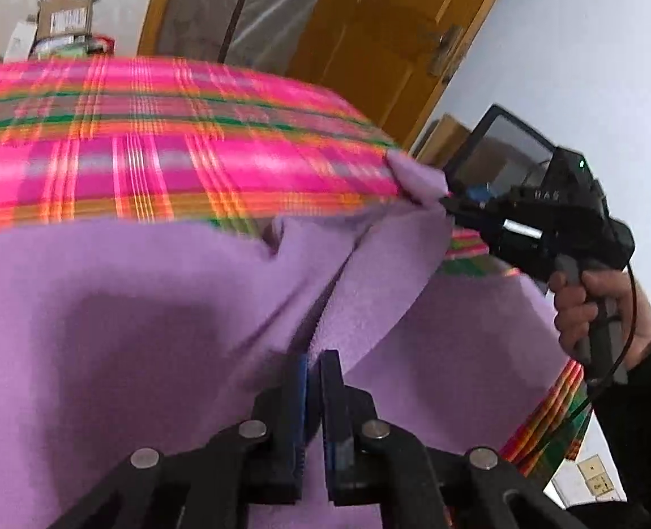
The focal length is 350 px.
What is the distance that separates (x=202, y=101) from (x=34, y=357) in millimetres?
400

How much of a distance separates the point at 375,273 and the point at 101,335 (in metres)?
0.147

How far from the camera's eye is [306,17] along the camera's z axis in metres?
1.494

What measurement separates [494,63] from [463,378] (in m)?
1.206

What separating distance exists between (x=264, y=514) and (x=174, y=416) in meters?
0.060

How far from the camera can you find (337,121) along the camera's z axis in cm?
55.0

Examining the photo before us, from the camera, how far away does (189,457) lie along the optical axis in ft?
0.208

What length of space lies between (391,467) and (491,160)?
1075 mm

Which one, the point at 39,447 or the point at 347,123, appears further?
the point at 347,123

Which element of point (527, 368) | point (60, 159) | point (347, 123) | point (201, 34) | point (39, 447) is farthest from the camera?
point (201, 34)

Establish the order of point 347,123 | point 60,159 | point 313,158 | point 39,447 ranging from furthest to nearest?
1. point 347,123
2. point 313,158
3. point 60,159
4. point 39,447

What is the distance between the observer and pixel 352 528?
5.23 inches

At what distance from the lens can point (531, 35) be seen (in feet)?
2.774

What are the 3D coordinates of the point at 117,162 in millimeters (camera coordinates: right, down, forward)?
(-179, -89, 252)

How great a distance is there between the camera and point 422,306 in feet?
0.904

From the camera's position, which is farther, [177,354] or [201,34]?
[201,34]

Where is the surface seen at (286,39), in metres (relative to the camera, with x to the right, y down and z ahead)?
(-0.198, -1.192, 1.554)

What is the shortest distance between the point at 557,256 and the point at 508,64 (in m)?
1.078

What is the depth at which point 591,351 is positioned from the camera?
0.202 m

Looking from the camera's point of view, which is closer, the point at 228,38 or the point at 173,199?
the point at 173,199

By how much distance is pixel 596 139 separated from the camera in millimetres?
769

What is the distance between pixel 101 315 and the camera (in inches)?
5.15

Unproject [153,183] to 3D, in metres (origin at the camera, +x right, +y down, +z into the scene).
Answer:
(-0.140, -0.066, 0.253)
